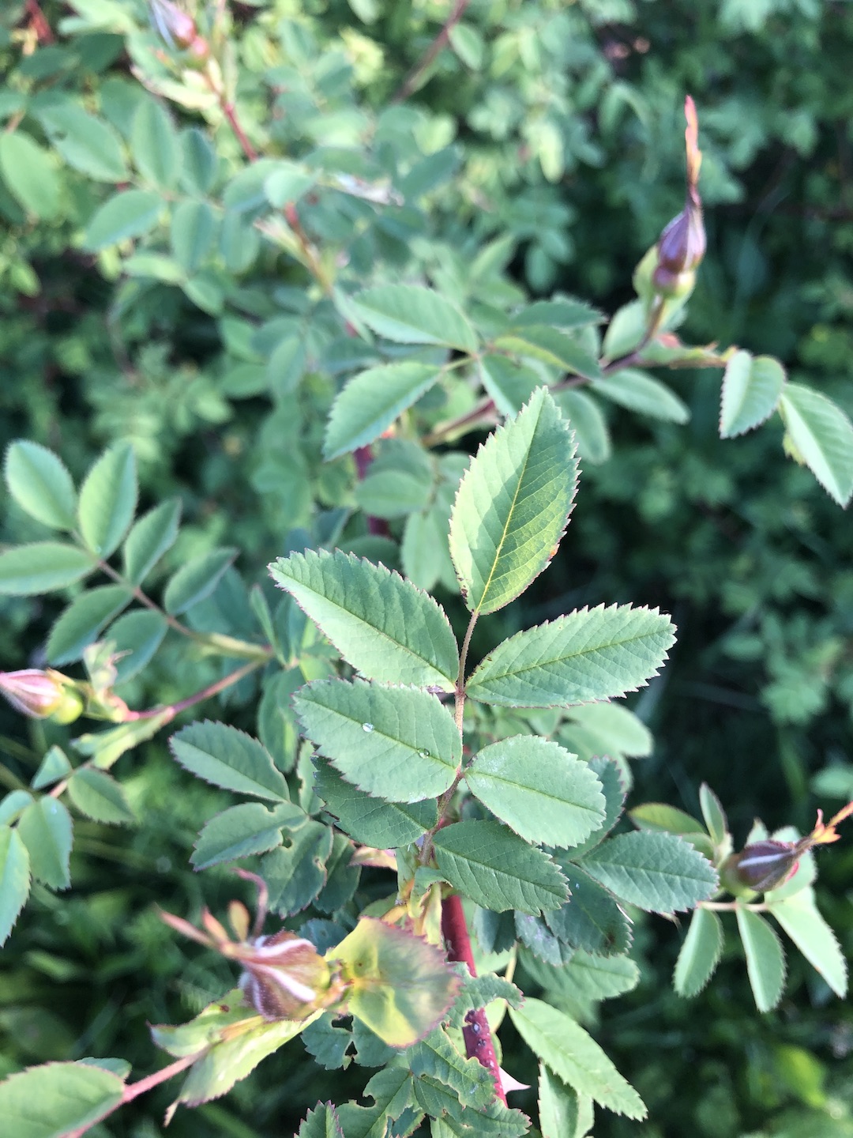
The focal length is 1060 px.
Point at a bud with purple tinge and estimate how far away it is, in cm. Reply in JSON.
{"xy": [684, 227], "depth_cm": 19.7}
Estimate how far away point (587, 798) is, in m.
0.145
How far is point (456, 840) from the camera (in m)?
0.150
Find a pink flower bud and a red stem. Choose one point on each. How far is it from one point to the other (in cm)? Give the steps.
Pink flower bud: pixel (283, 975), depth ~ 12.9 cm
Red stem: pixel (473, 1016), depth ~ 15.8 cm
Gap across the image ~ 3.0 cm
Depth gap = 15.8 - 12.9 = 2.9 cm
Straight-line distance = sqrt(gap across the image**2 + depth gap**2) = sqrt(3.0**2 + 2.9**2) = 4.2 cm
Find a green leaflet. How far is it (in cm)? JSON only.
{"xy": [514, 504], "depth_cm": 15.0}
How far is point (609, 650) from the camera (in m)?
0.149
